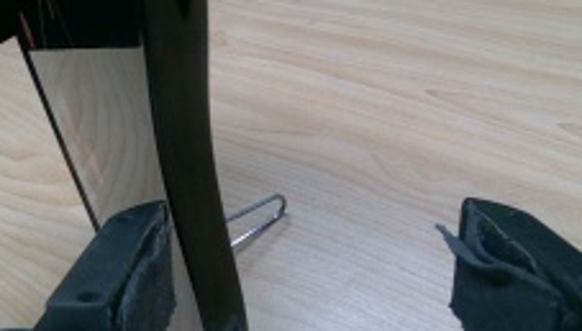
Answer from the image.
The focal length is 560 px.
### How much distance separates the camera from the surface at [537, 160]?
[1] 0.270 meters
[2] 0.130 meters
[1]

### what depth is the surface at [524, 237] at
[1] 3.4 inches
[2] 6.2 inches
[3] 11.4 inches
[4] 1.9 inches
[1]

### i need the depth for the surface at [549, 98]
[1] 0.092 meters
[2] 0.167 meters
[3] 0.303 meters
[3]

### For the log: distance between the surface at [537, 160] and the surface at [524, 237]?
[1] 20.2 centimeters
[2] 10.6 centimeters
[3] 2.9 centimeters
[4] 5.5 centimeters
[1]

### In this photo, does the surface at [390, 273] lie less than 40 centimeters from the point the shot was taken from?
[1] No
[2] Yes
[2]

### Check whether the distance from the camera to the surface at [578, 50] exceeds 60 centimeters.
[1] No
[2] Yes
[1]

